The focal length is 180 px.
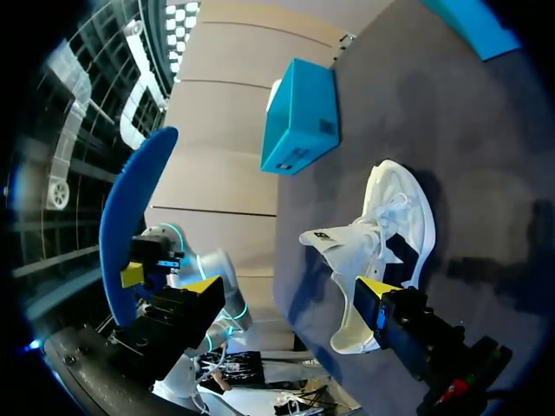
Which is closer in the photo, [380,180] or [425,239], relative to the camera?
[425,239]

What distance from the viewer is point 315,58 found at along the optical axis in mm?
1619

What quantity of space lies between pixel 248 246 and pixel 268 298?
73.5 centimetres

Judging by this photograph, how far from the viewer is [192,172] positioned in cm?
156.5

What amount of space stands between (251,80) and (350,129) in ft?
5.878

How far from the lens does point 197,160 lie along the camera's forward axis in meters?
1.618

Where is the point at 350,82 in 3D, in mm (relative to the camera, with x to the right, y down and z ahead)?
(165, -353, 382)

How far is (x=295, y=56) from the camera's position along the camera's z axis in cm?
155.3

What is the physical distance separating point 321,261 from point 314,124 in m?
0.368

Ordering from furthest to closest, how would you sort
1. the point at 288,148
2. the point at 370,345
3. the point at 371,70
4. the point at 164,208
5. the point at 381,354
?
the point at 164,208, the point at 288,148, the point at 371,70, the point at 381,354, the point at 370,345

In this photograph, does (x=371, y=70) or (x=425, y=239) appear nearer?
(x=425, y=239)

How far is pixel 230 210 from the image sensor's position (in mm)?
1629

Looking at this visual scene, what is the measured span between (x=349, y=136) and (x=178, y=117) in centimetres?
186.0

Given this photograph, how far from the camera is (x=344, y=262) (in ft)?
0.551

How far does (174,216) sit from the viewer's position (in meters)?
1.456

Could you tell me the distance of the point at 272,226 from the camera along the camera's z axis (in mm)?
1803

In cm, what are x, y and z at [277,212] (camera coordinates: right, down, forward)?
(-6.2, -0.2, 96.4)

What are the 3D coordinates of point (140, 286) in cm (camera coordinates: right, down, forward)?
(-25.3, 12.4, 21.3)

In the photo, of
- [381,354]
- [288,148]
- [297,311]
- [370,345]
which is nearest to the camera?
[370,345]

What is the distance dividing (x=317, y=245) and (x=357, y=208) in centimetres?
23.3

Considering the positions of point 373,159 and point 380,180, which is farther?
point 373,159

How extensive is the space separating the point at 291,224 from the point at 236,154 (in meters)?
1.369

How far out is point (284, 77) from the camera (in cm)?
50.7
